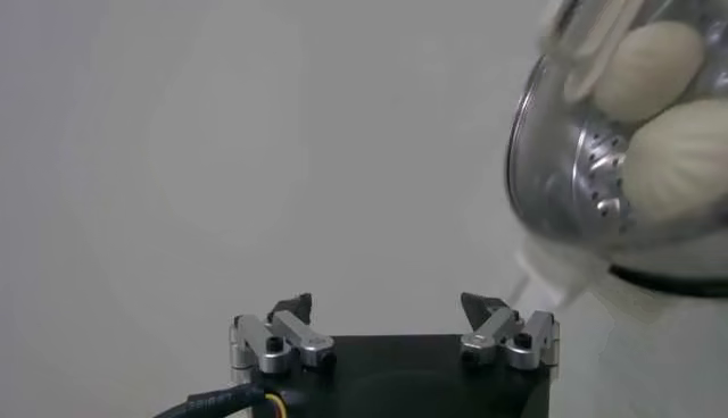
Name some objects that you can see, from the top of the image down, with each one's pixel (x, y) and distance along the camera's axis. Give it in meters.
1. white steamed bun: [655, 63], 0.271 m
2. metal steamer basket: [565, 158], 0.345 m
3. white steamed bun: [676, 165], 0.209 m

